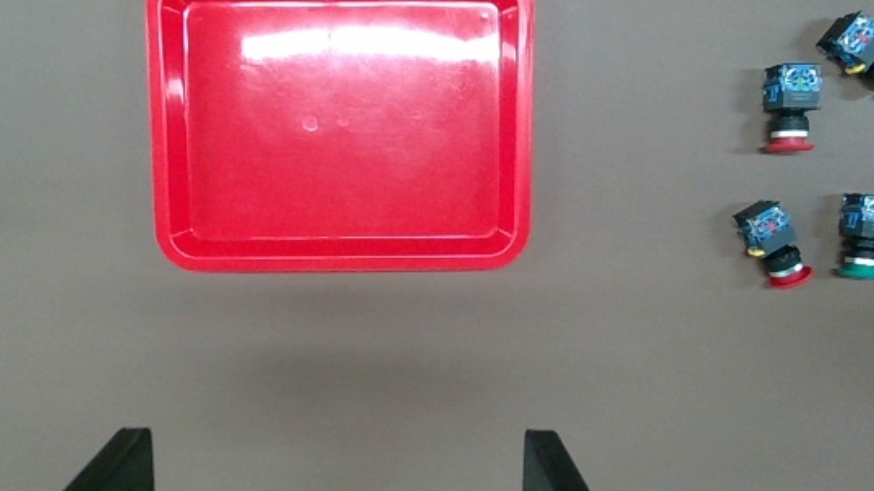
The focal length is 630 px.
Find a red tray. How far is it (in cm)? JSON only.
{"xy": [339, 120], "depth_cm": 58.4}
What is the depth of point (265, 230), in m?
0.597
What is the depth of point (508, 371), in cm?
62.1
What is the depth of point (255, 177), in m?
0.589
